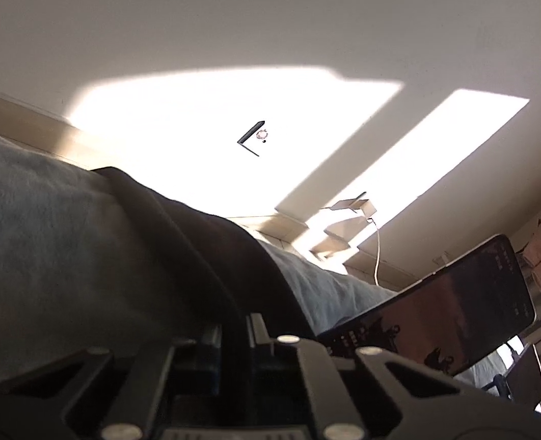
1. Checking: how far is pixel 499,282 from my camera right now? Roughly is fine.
approx. 10 inches
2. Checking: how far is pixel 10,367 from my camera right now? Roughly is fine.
approx. 4 inches
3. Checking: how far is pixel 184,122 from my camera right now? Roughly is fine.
approx. 36 inches
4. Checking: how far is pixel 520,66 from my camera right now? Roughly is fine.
approx. 41 inches
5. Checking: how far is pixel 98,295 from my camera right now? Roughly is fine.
approx. 6 inches
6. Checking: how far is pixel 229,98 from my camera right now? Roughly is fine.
approx. 35 inches
